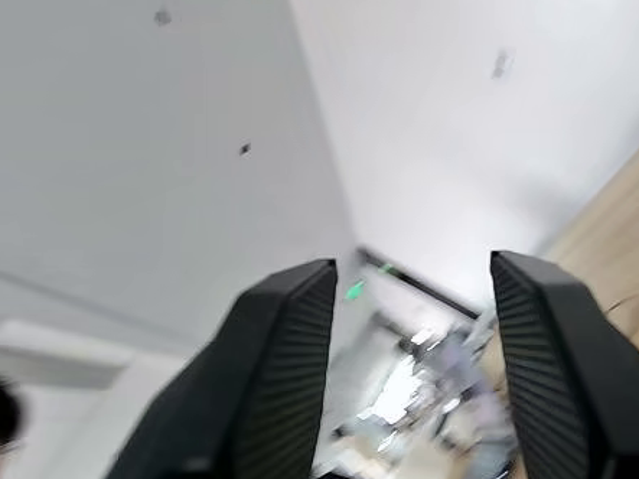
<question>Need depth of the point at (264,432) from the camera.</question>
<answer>6.5 cm</answer>
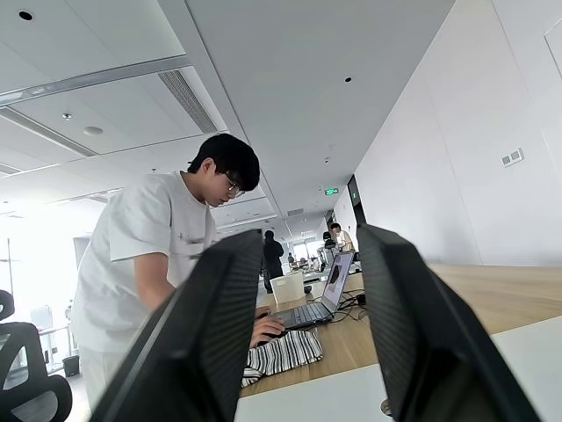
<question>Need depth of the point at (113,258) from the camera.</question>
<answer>70.3 cm</answer>
